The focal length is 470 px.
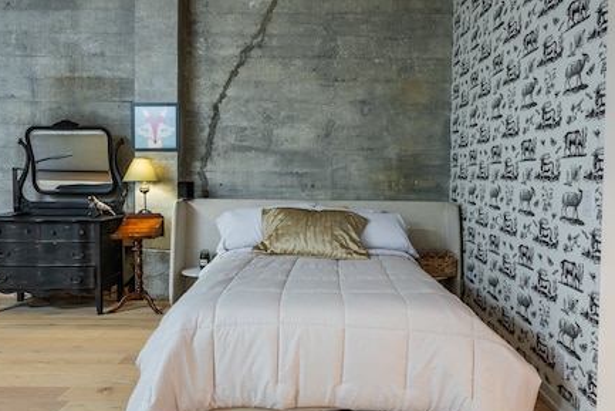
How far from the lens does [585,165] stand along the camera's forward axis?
6.65 ft

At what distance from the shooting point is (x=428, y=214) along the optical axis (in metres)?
3.99

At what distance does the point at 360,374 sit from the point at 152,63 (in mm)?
3184

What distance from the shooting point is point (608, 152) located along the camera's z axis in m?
1.91

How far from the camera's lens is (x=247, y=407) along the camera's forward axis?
2.14 meters

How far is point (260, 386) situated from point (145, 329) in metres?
1.77

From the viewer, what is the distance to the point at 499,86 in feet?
9.87

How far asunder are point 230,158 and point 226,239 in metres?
0.92

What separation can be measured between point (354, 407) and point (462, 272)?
2074mm

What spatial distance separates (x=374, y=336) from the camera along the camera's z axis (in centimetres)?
209

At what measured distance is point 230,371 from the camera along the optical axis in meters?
2.10

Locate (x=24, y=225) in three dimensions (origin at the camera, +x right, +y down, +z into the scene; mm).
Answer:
(-2239, 153, 3812)

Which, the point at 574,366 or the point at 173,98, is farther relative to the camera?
the point at 173,98

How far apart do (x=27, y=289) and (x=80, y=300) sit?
497 mm

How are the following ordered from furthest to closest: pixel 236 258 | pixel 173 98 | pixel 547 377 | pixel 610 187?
1. pixel 173 98
2. pixel 236 258
3. pixel 547 377
4. pixel 610 187

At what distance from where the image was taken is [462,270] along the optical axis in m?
3.87

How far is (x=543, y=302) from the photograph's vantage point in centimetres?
241

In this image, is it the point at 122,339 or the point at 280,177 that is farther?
the point at 280,177

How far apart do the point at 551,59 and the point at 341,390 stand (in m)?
1.91

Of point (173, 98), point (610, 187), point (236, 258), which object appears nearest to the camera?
point (610, 187)

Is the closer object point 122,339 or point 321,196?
point 122,339

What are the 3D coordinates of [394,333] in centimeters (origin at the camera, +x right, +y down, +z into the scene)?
(39, 56, 209)

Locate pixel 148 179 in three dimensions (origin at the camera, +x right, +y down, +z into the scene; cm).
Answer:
(-130, -21, 389)
